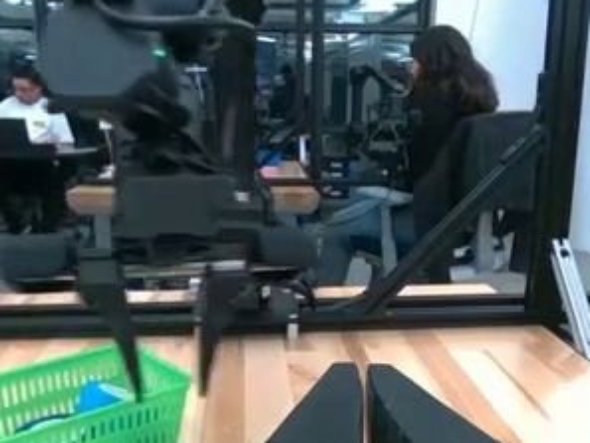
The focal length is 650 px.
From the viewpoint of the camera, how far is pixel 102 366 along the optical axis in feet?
1.790

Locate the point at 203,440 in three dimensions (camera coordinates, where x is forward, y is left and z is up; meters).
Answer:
(0.506, 0.073, -0.176)

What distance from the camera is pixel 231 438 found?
0.506 metres

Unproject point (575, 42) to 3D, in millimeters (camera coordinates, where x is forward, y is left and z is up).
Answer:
(724, -310, 197)

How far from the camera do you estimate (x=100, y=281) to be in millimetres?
369

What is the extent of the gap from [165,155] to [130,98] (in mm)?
62

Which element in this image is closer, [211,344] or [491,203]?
[211,344]

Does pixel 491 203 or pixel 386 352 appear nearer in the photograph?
pixel 386 352

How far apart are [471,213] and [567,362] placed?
19.6 centimetres

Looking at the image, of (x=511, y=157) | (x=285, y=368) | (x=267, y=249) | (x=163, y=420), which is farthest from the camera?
(x=511, y=157)

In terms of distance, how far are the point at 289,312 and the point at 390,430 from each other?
0.668 meters

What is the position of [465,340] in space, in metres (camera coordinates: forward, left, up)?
(0.726, -0.196, -0.137)

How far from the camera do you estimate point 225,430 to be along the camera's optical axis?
1.708 feet

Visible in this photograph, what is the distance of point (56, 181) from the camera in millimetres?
3812

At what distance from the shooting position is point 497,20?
4909 millimetres

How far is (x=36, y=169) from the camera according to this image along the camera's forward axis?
379.8 centimetres

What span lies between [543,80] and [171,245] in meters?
0.539

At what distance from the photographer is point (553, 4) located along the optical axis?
2.405ft

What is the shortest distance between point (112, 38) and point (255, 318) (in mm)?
456

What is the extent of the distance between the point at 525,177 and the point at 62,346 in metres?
0.605

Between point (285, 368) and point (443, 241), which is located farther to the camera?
point (443, 241)

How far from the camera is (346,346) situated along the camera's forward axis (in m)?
0.705

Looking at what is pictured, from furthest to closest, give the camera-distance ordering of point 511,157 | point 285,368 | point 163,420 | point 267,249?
point 511,157 → point 285,368 → point 163,420 → point 267,249
